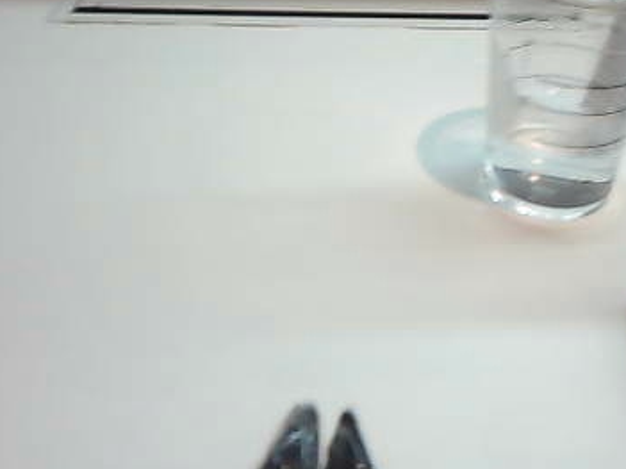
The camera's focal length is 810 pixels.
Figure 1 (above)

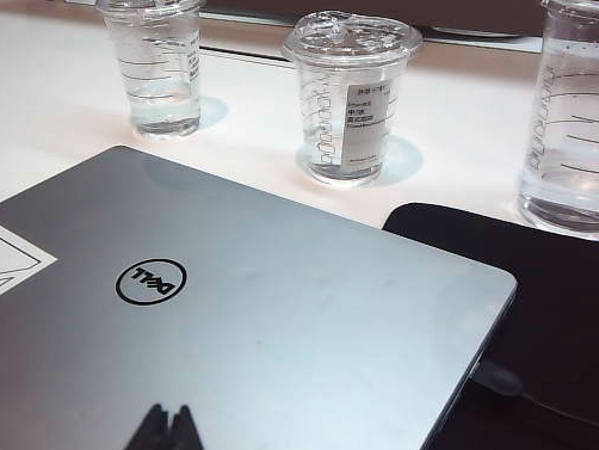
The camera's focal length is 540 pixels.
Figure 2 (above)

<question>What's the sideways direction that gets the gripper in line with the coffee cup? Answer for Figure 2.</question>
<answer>left</answer>
